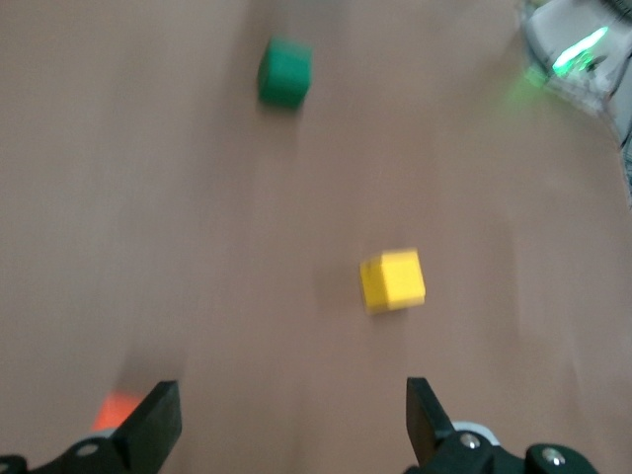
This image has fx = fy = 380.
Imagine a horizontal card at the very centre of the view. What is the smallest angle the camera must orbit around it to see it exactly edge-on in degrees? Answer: 62
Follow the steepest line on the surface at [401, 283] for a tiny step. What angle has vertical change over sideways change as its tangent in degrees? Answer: 2
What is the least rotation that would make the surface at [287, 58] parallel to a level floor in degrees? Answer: 1
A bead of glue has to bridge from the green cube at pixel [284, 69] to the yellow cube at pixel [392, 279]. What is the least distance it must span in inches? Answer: 7.8
